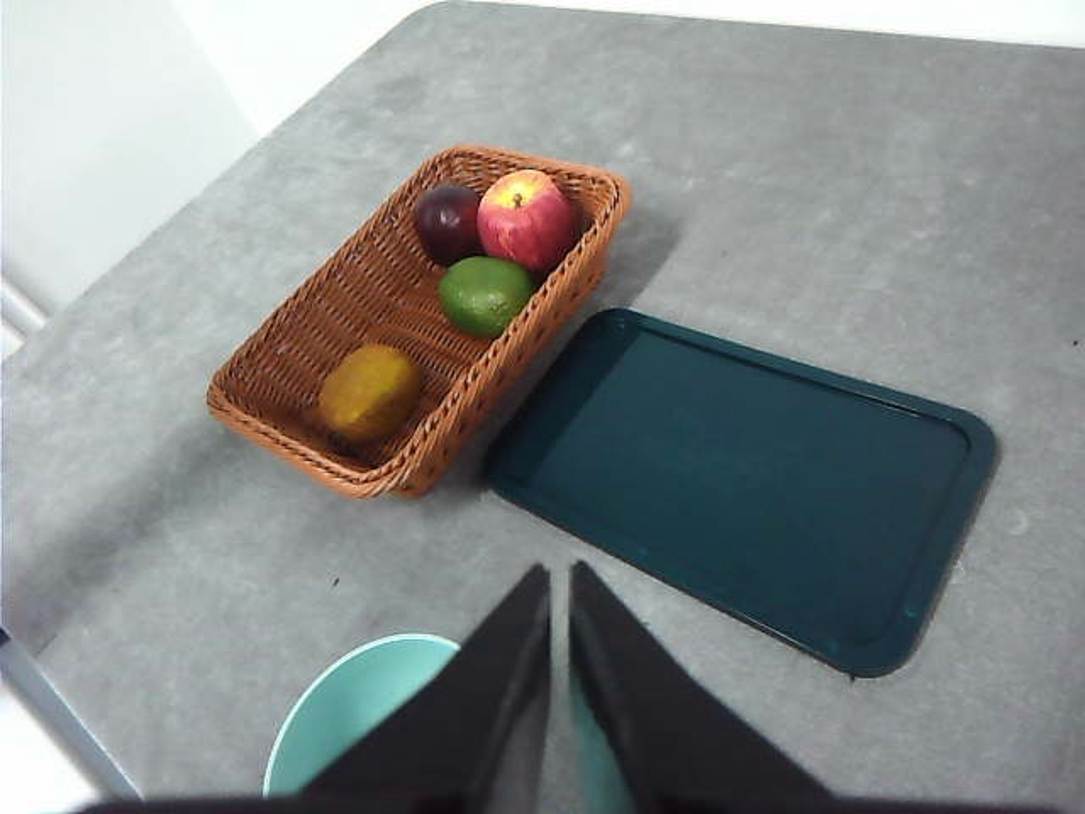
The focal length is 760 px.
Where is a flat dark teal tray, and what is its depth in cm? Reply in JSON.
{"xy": [746, 484], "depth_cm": 43.7}
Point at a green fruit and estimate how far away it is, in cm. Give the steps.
Location: (485, 292)
Edges: (457, 326), (506, 261)
Apparent span = sqrt((506 - 457)^2 + (326 - 261)^2) = 81 px
Actual span ≈ 5.6 cm
Depth = focal length * actual span / apparent span = 760 * 5.6 / 81 = 52.5 cm
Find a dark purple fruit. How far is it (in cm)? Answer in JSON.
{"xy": [448, 217], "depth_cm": 56.0}
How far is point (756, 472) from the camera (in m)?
0.440
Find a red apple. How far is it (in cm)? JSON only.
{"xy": [526, 217], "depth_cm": 52.2}
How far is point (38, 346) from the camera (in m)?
0.727
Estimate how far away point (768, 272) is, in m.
0.534
